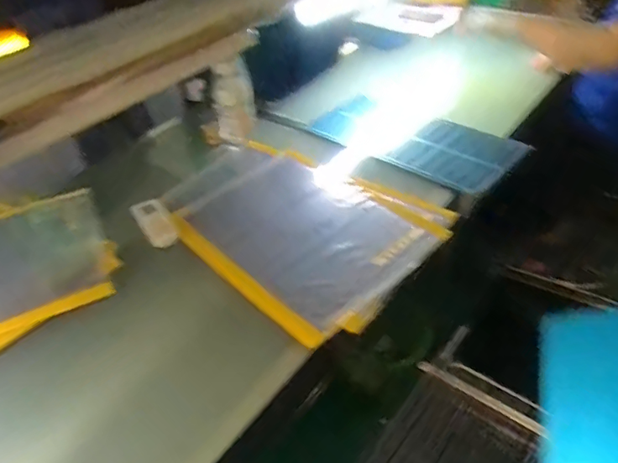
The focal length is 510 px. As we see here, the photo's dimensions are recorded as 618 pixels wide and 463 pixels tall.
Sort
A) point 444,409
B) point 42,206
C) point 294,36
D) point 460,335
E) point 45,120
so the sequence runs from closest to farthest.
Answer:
point 444,409, point 45,120, point 460,335, point 42,206, point 294,36

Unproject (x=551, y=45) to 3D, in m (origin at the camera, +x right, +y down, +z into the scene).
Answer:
(0.661, -0.507, 1.383)

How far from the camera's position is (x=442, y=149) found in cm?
120.0

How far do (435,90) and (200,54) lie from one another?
1.005 meters

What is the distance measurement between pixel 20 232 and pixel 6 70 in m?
0.317

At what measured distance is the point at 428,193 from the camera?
1.106 metres

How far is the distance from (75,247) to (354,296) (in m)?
0.603

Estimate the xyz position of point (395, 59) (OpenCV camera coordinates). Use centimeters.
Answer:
(29.4, -58.6, 173.1)

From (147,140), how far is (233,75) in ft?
1.288

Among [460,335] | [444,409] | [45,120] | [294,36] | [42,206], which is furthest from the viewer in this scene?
[294,36]

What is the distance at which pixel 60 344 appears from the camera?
85.6 centimetres

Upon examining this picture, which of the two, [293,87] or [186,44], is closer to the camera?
[186,44]

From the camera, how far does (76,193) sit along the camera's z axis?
109.2 centimetres

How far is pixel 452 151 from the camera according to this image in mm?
1201

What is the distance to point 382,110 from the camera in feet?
5.994

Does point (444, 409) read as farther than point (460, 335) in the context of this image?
No

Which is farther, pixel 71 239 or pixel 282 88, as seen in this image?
pixel 282 88

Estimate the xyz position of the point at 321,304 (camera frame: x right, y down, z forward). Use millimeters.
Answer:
(21, 125, 862)

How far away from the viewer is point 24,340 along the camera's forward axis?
0.844 meters

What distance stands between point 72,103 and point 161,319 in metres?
0.410

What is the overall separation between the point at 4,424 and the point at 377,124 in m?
1.469

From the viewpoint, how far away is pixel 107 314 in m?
0.893

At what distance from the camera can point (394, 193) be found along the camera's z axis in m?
1.108
